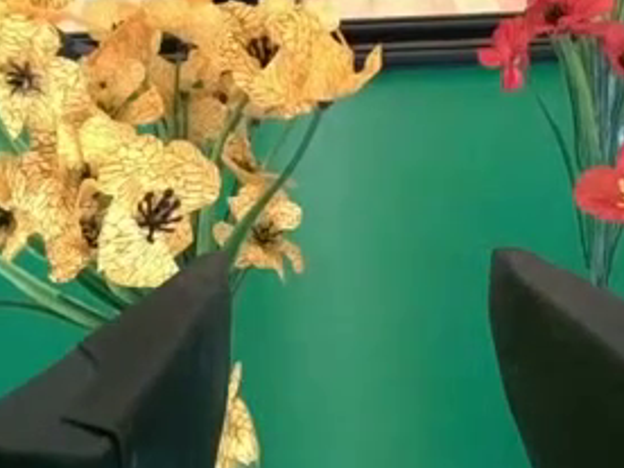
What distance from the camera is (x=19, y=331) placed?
506 millimetres

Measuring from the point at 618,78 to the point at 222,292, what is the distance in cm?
27.7

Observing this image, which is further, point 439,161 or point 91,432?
point 439,161

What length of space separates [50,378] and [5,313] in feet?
1.60

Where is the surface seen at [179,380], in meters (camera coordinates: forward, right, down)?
(0.077, -0.014, 0.015)

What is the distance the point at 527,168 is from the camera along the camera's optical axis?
626 mm

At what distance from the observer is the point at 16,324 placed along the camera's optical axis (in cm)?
51.0

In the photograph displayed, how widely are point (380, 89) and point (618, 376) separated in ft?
2.14

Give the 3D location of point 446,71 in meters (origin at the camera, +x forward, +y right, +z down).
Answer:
(0.725, 0.134, -0.164)

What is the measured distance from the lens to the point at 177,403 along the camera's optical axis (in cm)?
7.6

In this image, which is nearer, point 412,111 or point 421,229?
point 421,229

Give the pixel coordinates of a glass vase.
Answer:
(229,439)

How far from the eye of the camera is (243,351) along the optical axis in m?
0.50

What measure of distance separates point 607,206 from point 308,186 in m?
0.39

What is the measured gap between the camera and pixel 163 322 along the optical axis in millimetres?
81

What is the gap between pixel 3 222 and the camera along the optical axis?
19.7 centimetres

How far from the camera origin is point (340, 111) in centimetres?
67.8
